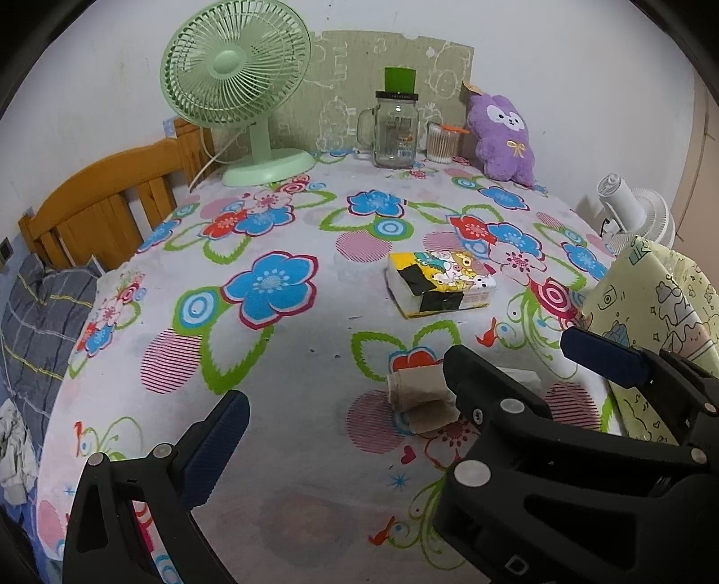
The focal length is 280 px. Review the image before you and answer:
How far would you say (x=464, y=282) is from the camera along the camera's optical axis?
0.621 ft

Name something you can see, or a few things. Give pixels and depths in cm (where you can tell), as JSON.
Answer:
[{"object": "yellow tissue pack", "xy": [443, 284], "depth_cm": 18.6}, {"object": "yellow patterned bag", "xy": [661, 306]}, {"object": "purple plush", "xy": [501, 137], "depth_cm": 39.4}]

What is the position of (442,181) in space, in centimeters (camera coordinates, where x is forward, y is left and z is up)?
(39.3, -12.8, 21.1)

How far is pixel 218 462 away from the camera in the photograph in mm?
77

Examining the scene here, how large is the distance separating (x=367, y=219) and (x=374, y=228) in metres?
0.02

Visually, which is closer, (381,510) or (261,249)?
(381,510)

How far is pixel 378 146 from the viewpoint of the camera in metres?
0.40

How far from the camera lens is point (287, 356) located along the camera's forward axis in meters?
0.17

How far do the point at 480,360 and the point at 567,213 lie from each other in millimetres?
474

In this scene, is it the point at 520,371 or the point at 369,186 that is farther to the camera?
the point at 369,186

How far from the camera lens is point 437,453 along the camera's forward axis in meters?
0.13

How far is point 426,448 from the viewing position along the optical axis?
13.4cm

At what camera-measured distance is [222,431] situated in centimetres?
8.4

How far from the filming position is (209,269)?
0.24 metres

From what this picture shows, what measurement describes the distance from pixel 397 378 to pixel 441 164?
475 millimetres

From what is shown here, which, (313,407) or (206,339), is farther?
(206,339)

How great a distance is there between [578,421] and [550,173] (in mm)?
714

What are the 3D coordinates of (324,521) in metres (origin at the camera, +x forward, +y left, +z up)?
(0.107, 0.018, -0.102)
